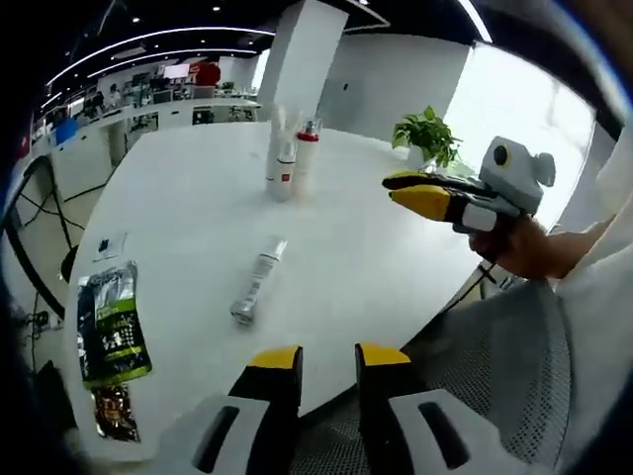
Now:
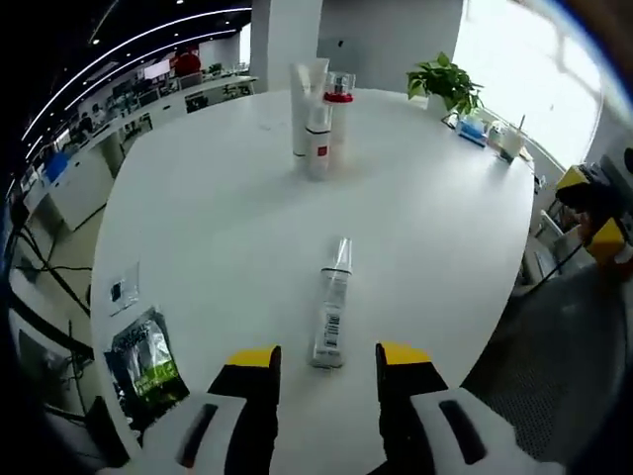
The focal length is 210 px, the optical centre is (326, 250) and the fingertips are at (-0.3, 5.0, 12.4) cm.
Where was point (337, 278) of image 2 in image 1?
[267, 261]
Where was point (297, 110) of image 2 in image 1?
[273, 142]
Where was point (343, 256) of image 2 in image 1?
[279, 250]
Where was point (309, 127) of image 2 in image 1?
[279, 157]
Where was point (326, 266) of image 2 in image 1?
[263, 253]
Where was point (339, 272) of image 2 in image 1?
[271, 258]
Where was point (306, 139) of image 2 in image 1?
[275, 166]
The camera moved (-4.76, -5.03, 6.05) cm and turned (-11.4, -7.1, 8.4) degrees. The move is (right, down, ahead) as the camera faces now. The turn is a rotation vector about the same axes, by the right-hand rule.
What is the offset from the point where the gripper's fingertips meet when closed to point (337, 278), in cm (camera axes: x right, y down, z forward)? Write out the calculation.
Match in image 1: (267, 261)
Lens distortion: small
Without the rotation = (267, 261) rotated by (11.4, 7.1, -8.4) degrees = (293, 226)
Shift in y = 226 − 278 = -52 px
Pixels from centre = 226 − 250 = -24 px
Depth = (focal length × move down − pixels from centre × move ahead) / shift = (210 × (-5.03) − (-24) × 6.05) / (-52) = (-1056.3 − (-145.2)) / (-52) = -911.1 / (-52) = 17.5 cm
Right of the camera = (x − centre x) × depth / focal length = (337 − 326) × 17.5 / 210 = 0.9 cm
Down from the camera = (y − centre y) × depth / focal length = (278 − 250) × 17.5 / 210 = 2.3 cm
From the fingertips = (right, down, depth) − fingertips = (0.9, 2.3, 17.5) − (-0.3, 5.0, 12.4) = (1.2, -2.7, 5.1) cm
Would closing now pinch that exact spot? no
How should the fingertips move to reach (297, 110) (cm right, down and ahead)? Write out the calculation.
Match in image 1: (273, 142)
Lens distortion: too large to triangulate
Estimated depth ≈ 23.6 cm
Right of the camera ≈ -3.9 cm
Down from the camera ≈ -19.0 cm
From the fingertips = (right, down, depth) − fingertips = (-3.9, -19.0, 23.6) − (-0.3, 5.0, 12.4) = (-3.6, -24.0, 11.2) cm
Would closing now pinch that exact spot? no
